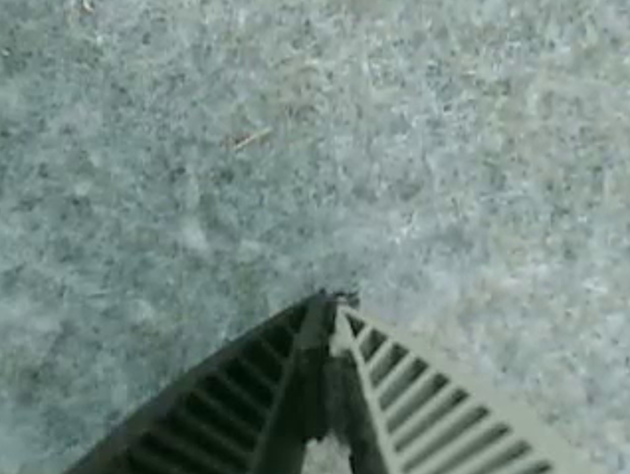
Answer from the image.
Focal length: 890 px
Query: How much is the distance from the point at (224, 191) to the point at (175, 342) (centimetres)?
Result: 2.4
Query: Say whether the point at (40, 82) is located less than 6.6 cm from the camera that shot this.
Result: No.
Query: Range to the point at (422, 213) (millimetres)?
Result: 136
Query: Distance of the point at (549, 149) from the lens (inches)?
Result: 5.3
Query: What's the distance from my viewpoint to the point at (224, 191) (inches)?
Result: 5.5
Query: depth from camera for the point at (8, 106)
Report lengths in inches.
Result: 5.6
